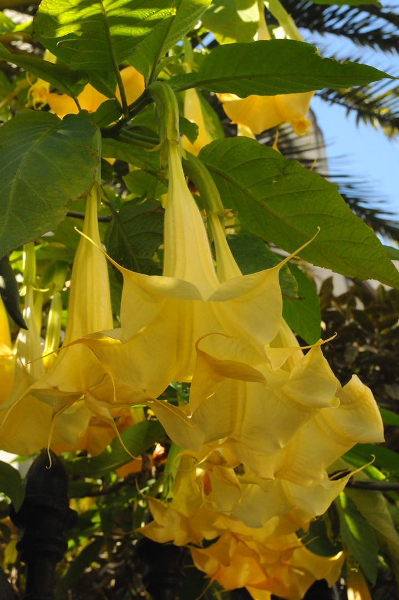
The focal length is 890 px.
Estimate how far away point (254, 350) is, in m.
0.63
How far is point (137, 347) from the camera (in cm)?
63.3
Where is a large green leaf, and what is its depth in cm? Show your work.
Position in the image: (274, 70)
Opposite edges: (168, 82), (394, 78)
Size in pixels = √((394 − 168)² + (82 − 78)²) = 226 px
Real size ≈ 21.0 cm
Distance = focal length × real size ÷ size in pixels = 890 × 21.0 ÷ 226 = 82.7 cm
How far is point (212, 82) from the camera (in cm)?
86.9
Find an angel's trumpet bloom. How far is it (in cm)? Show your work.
Position in the image: (78, 358)
Opposite edges: (74, 446), (96, 183)
Size in pixels = √((96 − 74)² + (446 − 183)²) = 264 px
Real size ≈ 21.4 cm
Distance = focal length × real size ÷ size in pixels = 890 × 21.4 ÷ 264 = 72.1 cm
